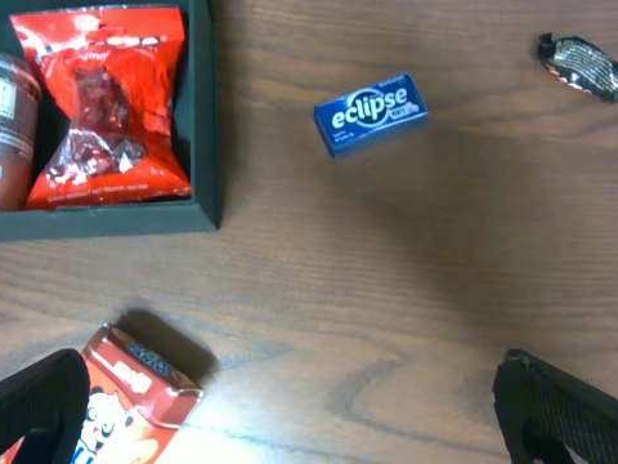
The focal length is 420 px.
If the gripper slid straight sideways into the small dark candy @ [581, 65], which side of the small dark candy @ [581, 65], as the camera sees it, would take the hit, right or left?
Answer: Left.
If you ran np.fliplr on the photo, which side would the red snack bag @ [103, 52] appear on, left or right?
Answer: Right.
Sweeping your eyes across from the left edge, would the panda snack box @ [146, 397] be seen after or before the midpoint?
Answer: Before.
